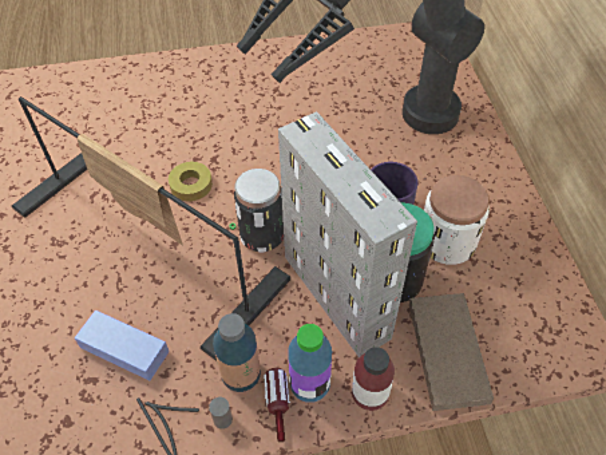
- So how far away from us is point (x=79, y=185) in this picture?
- 106.8 centimetres
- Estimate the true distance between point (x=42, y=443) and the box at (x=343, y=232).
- 45.9 centimetres
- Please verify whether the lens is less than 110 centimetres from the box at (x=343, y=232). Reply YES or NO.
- YES
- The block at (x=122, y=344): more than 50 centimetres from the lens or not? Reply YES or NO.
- YES
